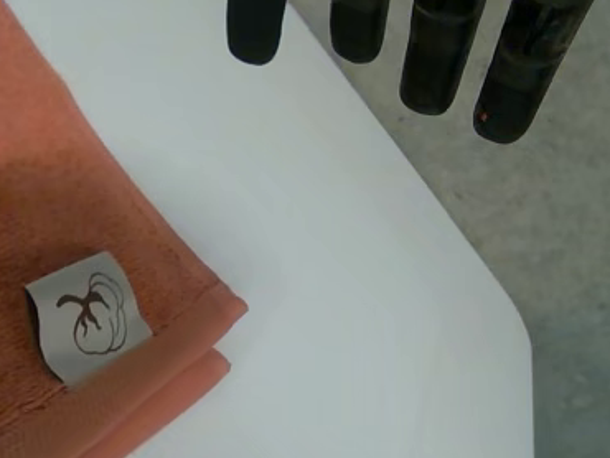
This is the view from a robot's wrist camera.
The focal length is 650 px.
What is the distance between the camera and the small grey label at (89, 318)?
a: 0.111 m b: 0.196 m
=> b
Tell me the distance between the camera and point (32, 144).
a: 0.226 m b: 0.419 m
=> a
Where along the depth axis is point (304, 205), counting from the camera?
a: 0.249 m b: 0.640 m c: 0.399 m d: 0.155 m
=> c
Estimate the true distance between the small grey label at (89, 318) and point (531, 330).
a: 0.596 m b: 1.266 m
=> a
Give me the depth of point (388, 414).
a: 0.804 m b: 0.527 m c: 0.345 m d: 1.228 m
=> c
I want the one farther from the camera, point (117, 18) or point (531, 330).
a: point (117, 18) b: point (531, 330)
=> b
